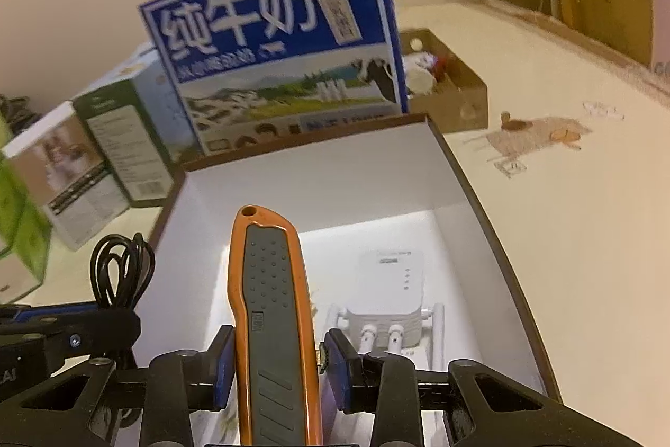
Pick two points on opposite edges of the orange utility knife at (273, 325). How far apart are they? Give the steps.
Actual size ≈ 2.6 cm
Edge pixels: (235, 329), (311, 323)
Apparent size = √((311 − 235)² + (329 − 323)²) = 76 px
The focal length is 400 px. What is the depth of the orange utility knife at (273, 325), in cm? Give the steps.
Distance = focal length × actual size / apparent size = 400 × 2.6 / 76 = 13.7 cm
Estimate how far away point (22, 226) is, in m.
0.528
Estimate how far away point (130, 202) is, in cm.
59.4
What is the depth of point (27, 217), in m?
0.557
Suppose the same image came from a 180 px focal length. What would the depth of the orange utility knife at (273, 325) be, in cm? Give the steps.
Distance = focal length × actual size / apparent size = 180 × 2.6 / 76 = 6.2 cm
